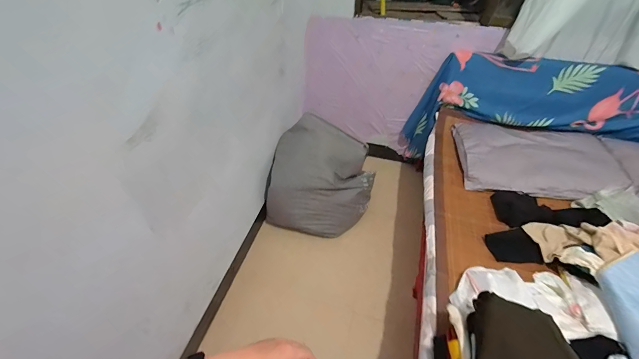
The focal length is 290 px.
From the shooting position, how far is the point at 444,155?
1.50 m

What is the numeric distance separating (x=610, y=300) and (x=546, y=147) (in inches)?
32.91

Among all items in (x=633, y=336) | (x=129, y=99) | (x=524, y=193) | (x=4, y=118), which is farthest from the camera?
(x=524, y=193)

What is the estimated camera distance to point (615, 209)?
3.909 feet

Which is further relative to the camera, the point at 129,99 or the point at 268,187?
the point at 268,187

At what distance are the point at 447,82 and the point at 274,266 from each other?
1344mm

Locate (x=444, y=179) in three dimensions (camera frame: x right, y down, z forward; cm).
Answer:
(59.9, -0.1, 138.1)

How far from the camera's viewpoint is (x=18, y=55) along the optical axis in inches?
13.10

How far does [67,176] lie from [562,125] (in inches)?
79.66

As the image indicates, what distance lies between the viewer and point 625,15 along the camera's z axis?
122.3 cm

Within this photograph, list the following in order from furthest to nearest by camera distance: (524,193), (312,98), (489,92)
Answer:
(312,98) → (489,92) → (524,193)

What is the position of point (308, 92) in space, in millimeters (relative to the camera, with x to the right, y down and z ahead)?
(-73, -577, 1916)

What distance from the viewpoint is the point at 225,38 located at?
97.1cm

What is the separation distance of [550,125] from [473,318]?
1.31m

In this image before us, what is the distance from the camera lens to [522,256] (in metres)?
1.07

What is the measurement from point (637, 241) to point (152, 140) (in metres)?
1.52

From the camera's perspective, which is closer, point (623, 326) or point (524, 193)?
point (623, 326)

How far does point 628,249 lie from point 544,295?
28.7cm

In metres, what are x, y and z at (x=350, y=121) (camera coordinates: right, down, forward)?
(0.214, -0.405, 2.003)

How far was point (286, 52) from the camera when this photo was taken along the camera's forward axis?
5.337ft

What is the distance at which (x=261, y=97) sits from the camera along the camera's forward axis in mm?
1269

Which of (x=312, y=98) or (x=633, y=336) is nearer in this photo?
(x=633, y=336)

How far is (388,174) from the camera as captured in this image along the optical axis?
6.841 ft
